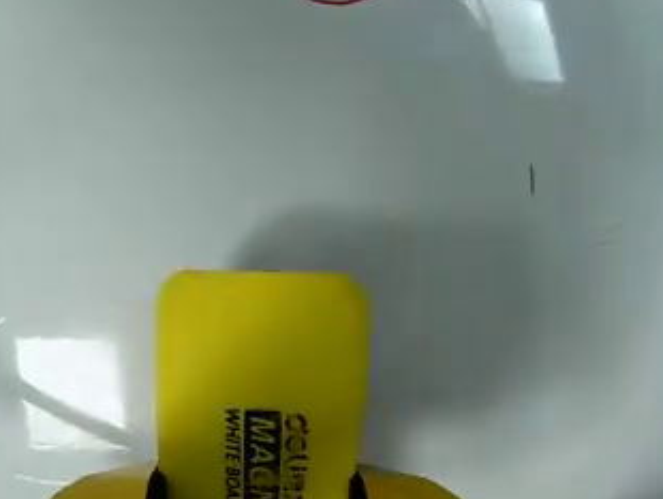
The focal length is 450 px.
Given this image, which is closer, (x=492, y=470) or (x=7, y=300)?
(x=7, y=300)

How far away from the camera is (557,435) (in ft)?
0.540

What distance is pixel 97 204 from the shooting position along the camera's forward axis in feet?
0.473

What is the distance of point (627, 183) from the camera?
0.574 ft

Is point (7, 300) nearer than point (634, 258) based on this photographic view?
Yes

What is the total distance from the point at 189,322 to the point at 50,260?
89 millimetres

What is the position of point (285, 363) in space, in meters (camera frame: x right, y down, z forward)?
(-0.009, 0.023, 0.091)

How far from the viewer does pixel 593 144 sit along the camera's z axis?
6.80 inches

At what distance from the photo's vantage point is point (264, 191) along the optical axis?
0.152 metres

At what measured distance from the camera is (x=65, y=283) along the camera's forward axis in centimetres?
14.1

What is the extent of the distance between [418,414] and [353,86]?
0.121 meters

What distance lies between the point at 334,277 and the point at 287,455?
1.55 inches

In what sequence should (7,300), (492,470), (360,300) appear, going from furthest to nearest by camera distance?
(492,470), (7,300), (360,300)

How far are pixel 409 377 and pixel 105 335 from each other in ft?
0.360

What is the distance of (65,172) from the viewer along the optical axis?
143 mm

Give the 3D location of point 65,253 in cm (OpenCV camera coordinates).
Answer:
(-9.5, 0.1, 14.2)

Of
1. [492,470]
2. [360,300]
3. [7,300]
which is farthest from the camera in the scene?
[492,470]

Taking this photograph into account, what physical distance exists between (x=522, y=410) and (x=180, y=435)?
13.6 centimetres

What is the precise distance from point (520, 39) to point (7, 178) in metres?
0.219

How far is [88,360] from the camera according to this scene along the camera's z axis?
141mm

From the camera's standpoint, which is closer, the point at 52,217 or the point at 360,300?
the point at 360,300

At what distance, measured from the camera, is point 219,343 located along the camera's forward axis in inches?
3.52

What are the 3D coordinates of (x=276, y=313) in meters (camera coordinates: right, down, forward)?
(-0.011, 0.013, 0.092)
